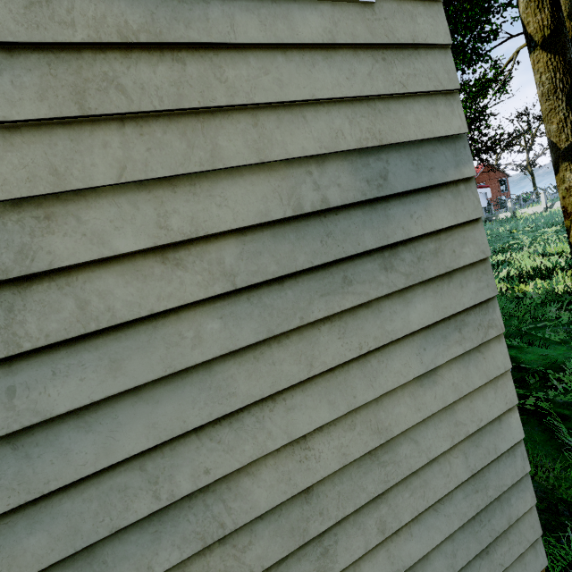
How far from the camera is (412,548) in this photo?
1595 mm

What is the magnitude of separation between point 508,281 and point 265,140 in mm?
11085

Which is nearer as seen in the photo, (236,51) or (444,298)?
(236,51)

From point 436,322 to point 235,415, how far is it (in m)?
1.21

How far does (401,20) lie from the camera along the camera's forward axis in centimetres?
153

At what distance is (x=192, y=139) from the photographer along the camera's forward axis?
117cm

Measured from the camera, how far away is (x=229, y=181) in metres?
1.22

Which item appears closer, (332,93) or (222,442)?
(222,442)

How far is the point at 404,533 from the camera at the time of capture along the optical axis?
1.58 meters

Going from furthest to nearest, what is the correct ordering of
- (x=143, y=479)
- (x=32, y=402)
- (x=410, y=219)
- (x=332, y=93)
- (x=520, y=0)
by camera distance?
(x=520, y=0)
(x=410, y=219)
(x=332, y=93)
(x=143, y=479)
(x=32, y=402)

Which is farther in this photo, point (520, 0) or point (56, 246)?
point (520, 0)

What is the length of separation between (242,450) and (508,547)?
6.69ft

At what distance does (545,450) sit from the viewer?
3328 millimetres

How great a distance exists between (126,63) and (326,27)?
0.93m

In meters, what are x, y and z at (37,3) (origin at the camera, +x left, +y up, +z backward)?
(0.86, 0.97, -0.98)

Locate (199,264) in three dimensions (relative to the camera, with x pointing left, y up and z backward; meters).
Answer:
(0.36, 0.09, -1.18)

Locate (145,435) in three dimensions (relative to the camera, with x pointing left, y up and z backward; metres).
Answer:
(0.55, -0.58, -1.11)

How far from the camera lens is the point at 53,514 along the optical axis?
1.02 m

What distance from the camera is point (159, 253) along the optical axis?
113cm

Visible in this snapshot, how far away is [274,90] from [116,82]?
63cm

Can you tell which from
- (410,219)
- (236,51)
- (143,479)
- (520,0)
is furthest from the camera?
(520,0)

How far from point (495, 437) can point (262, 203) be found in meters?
2.04

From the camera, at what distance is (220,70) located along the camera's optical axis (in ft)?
3.94
